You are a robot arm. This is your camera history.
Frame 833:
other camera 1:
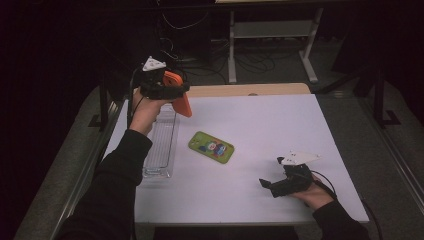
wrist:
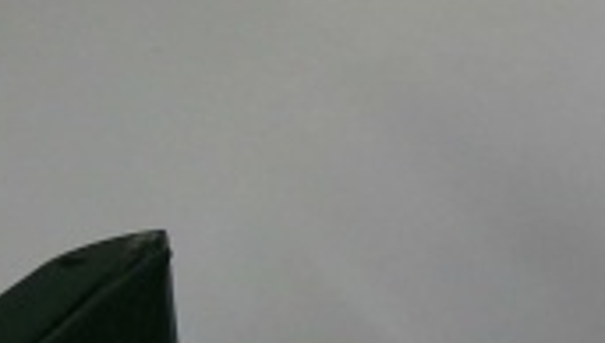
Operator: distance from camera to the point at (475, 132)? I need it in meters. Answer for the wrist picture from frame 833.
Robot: 0.170 m
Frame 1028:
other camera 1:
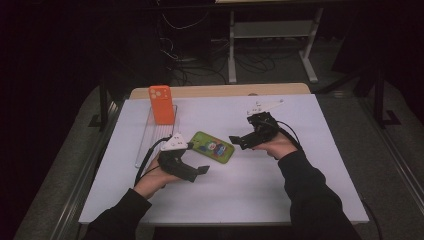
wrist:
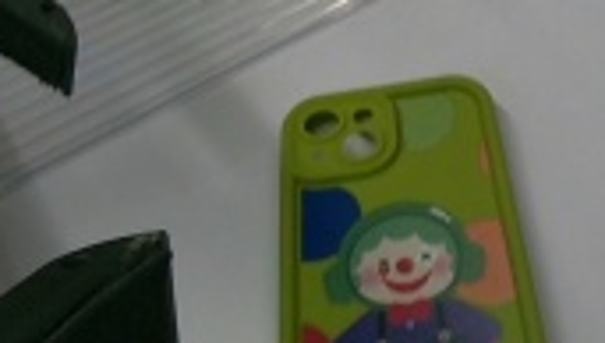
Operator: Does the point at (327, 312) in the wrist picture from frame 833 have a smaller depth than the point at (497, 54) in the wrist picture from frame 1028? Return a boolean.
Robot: true
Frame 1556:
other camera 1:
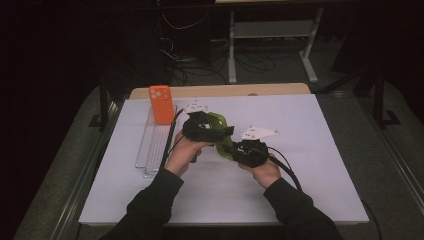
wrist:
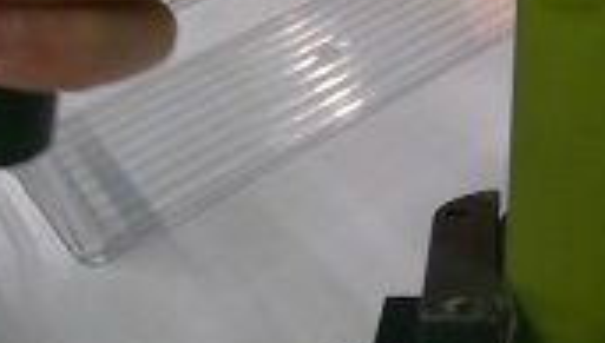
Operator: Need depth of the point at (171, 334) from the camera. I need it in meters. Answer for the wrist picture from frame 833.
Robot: 0.089 m
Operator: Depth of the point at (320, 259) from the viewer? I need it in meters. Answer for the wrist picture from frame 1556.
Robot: 0.251 m
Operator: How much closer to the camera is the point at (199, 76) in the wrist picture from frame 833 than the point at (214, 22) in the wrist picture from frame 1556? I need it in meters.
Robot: 0.186 m
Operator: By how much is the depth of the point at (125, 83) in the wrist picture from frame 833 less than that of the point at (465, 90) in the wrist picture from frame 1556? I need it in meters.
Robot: 0.094 m
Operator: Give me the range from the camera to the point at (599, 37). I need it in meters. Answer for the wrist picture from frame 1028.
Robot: 0.290 m
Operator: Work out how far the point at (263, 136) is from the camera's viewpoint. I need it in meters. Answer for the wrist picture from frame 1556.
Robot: 0.308 m
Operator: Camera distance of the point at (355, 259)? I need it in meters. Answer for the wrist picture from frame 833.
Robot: 0.156 m
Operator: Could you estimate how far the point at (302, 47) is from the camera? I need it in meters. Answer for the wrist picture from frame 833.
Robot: 0.200 m
